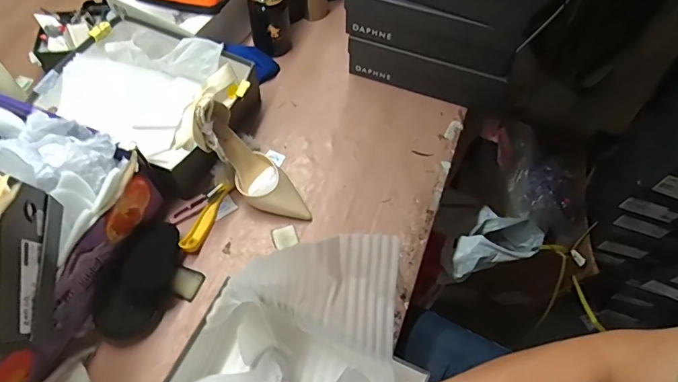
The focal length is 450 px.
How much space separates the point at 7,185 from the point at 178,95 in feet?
1.308

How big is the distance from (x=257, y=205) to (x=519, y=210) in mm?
688

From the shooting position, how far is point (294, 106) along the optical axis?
0.873 m

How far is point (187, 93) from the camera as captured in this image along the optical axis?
81.5 cm

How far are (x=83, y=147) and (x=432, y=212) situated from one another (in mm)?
538

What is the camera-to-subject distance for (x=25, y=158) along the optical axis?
0.594 metres

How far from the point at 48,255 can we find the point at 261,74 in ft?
1.678

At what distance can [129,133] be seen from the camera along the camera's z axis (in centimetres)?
80.8

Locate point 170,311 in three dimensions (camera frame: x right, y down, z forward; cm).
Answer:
(-25.4, 18.2, 67.4)

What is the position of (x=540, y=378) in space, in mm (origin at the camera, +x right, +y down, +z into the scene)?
(166, 155, 368)

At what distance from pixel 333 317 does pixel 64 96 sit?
626mm

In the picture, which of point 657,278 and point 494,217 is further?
point 657,278

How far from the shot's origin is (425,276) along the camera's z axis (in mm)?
848

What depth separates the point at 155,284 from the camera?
0.672 metres

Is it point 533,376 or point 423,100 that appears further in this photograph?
point 423,100

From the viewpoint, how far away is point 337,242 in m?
0.555

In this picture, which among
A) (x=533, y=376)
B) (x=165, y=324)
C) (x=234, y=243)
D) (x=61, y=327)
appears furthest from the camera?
(x=234, y=243)

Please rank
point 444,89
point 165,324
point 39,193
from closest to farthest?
point 39,193 → point 165,324 → point 444,89

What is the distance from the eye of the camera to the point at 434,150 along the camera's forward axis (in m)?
0.823

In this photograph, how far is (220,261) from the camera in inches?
28.25

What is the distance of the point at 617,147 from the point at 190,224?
2.808ft

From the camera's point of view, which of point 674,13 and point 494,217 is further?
point 494,217

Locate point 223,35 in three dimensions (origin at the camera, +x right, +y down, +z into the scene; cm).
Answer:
(-23.9, -32.2, 92.6)
